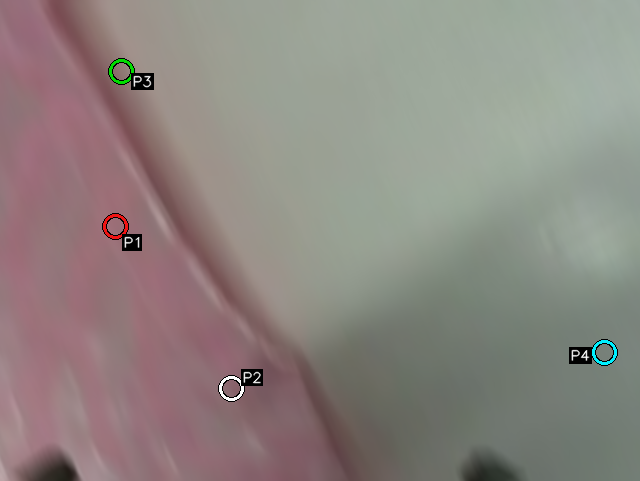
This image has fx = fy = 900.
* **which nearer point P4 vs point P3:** point P4
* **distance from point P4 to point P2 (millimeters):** 100
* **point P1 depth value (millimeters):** 272
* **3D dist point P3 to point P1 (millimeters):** 47
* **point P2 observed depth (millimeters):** 248
